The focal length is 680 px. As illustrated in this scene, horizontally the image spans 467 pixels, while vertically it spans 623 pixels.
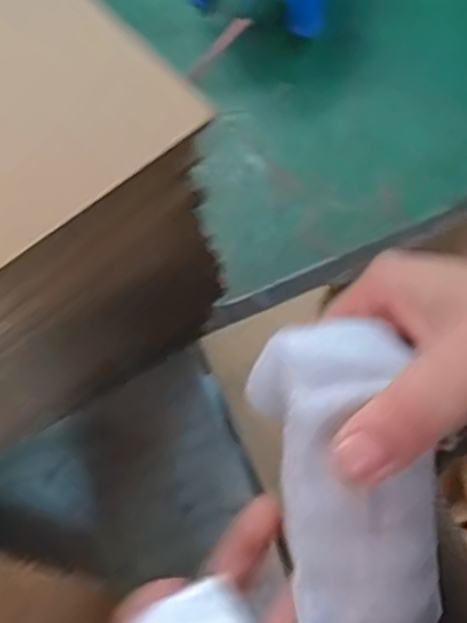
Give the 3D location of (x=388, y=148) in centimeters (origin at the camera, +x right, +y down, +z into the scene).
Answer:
(37.3, -39.3, 157.5)

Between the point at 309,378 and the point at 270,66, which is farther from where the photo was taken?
the point at 270,66

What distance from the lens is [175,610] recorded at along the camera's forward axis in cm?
22.4

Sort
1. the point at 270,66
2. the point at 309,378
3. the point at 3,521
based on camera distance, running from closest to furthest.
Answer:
1. the point at 309,378
2. the point at 3,521
3. the point at 270,66

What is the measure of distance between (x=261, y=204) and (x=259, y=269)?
141mm

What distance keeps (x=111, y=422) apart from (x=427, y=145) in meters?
1.247

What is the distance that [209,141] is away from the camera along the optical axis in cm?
140.3

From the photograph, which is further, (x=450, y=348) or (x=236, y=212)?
(x=236, y=212)

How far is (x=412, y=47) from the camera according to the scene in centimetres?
163.5

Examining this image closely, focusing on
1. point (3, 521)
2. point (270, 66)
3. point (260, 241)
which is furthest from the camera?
point (270, 66)

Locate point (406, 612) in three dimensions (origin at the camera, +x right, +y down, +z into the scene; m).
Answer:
(0.058, 0.100, 0.230)

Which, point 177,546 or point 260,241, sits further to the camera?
point 260,241

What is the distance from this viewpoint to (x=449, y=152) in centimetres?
155.0

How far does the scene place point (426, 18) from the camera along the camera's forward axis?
5.464 ft

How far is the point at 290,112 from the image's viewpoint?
155.4cm

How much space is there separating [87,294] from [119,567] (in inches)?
7.97

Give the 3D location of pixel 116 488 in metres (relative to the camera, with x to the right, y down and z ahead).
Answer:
(-0.085, 0.130, 0.521)

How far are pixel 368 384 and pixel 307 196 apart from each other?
121.8cm

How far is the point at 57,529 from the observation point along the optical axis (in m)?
0.498

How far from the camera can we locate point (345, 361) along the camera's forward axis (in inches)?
8.95

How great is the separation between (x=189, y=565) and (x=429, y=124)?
130.1 centimetres

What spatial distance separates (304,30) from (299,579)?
1545mm

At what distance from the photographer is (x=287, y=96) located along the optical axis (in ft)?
5.047
